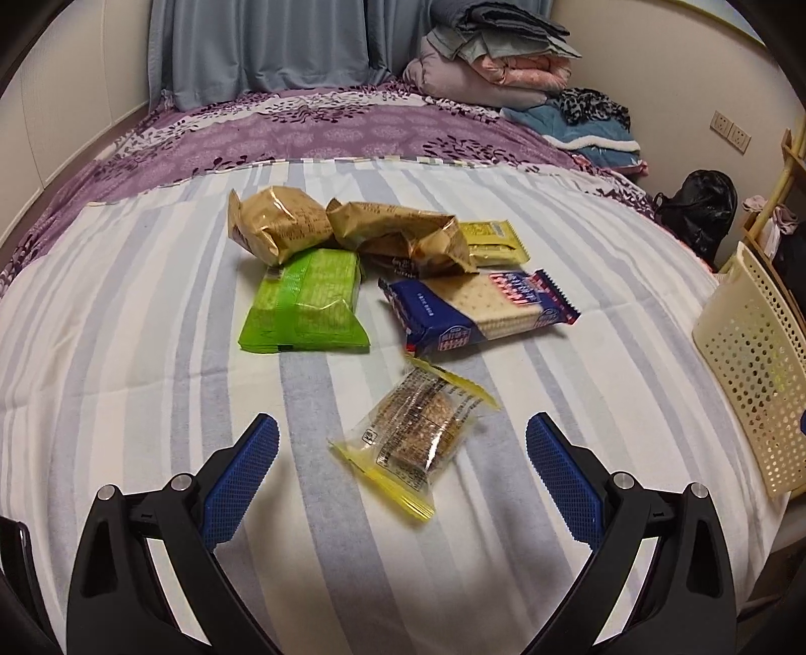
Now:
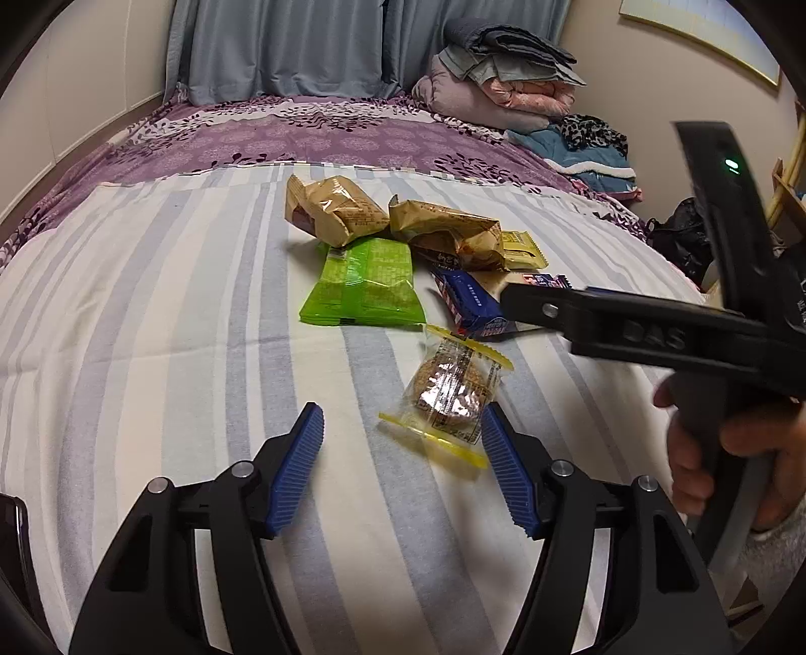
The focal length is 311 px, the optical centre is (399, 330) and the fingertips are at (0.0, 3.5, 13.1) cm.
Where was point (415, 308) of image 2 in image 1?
[354, 329]
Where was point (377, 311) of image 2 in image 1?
[313, 336]
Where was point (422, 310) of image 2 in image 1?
[364, 330]
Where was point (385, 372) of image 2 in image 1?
[320, 404]
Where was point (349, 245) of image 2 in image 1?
[287, 262]
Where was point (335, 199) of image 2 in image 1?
[268, 214]
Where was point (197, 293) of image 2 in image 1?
[152, 324]
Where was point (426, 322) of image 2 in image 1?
[371, 342]
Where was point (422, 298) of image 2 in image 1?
[370, 314]
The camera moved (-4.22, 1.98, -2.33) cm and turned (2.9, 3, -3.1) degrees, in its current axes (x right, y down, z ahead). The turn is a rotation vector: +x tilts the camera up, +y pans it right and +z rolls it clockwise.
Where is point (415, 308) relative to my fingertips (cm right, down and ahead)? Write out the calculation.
Same point in image 1: (354, 329)
Lens distortion: small
Corrected for the turn = (354, 329) rotated by (-2.9, -3, 3.1) degrees = (337, 342)
Shift in x = 337 - 415 = -78 px
Pixels from centre = 337 - 399 = -62 px
Depth = (focal length * move right - pixels from centre * move ahead) / shift = (311 * (-4.22) - (-62) * (-2.33)) / (-78) = (-1312.42 - 144.46) / (-78) = -1456.88 / (-78) = 18.7 cm
Right of the camera = (x - centre x) * depth / focal length = (415 - 399) * 18.7 / 311 = 1.0 cm
Down from the camera = (y - centre y) * depth / focal length = (308 - 330) * 18.7 / 311 = -1.3 cm
Offset = (right, down, depth) - fingertips = (1.0, -1.3, 18.7) - (0.0, 3.5, 13.1) = (1.0, -4.8, 5.6) cm
Would the fingertips close on that exact spot? no
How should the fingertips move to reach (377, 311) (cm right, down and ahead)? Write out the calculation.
Same point in image 1: (313, 336)
Lens distortion: small
Corrected for the turn = (313, 336) rotated by (-2.9, -3, 3.1) degrees = (294, 347)
Shift in x = 294 - 377 = -83 px
Pixels from centre = 294 - 399 = -105 px
Depth = (focal length * move right - pixels from centre * move ahead) / shift = (311 * (-4.22) - (-105) * (-2.33)) / (-83) = (-1312.42 - 244.65) / (-83) = -1557.07 / (-83) = 18.8 cm
Right of the camera = (x - centre x) * depth / focal length = (377 - 399) * 18.8 / 311 = -1.3 cm
Down from the camera = (y - centre y) * depth / focal length = (311 - 330) * 18.8 / 311 = -1.1 cm
Offset = (right, down, depth) - fingertips = (-1.3, -1.1, 18.8) - (0.0, 3.5, 13.1) = (-1.3, -4.6, 5.7) cm
Would the fingertips close on that exact spot? no
